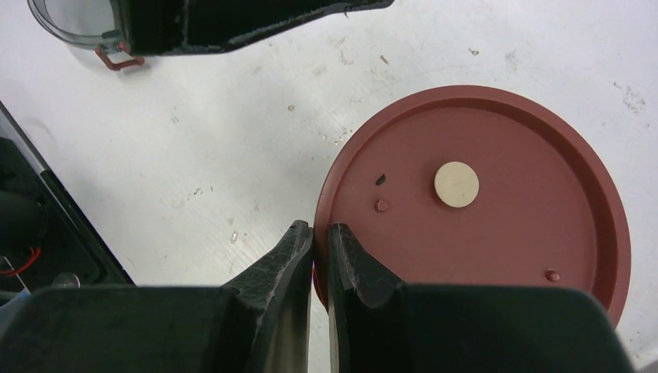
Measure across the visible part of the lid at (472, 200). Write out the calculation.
True size ≈ 13.9 cm
Endpoints: (322, 191), (622, 210)
Apparent size = √((622 − 322)² + (210 − 191)²) = 301 px
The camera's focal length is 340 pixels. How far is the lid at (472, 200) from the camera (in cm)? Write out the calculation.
Distance = focal length × true size ÷ apparent size = 340 × 13.9 ÷ 301 = 15.7 cm
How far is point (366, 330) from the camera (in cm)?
4.8
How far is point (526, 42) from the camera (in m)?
0.34
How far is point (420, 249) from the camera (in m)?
0.16
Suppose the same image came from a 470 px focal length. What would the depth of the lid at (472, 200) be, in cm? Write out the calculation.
Distance = focal length × true size ÷ apparent size = 470 × 13.9 ÷ 301 = 21.7 cm
